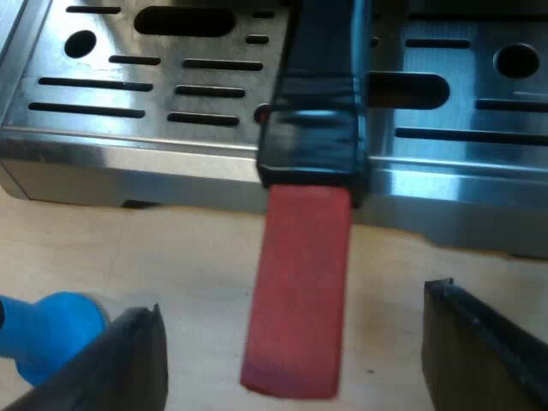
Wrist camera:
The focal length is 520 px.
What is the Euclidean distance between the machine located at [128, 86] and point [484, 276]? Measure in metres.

0.203 m or so.

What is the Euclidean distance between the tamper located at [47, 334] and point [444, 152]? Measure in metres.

0.200 m or so.

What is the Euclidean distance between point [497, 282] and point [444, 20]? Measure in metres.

0.128 m or so.

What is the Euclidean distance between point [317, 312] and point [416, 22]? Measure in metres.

0.187 m or so.

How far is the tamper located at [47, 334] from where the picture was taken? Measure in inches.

It's about 9.8 in away.

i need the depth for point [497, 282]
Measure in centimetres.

It's roughly 25.7 cm from the lens.

